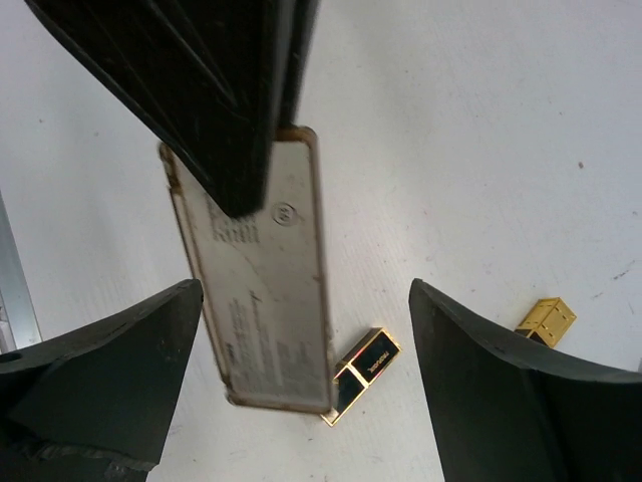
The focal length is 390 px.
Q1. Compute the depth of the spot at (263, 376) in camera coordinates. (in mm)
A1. Looks like 173 mm.

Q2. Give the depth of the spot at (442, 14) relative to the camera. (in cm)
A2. The camera is 38.2 cm from the spot at (442, 14).

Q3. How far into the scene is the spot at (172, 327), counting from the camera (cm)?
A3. It's roughly 12.2 cm from the lens.

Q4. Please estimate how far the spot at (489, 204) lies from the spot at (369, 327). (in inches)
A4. About 6.2 in.

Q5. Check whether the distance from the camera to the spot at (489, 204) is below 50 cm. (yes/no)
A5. Yes.

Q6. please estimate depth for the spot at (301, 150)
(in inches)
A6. I'd say 4.7 in.

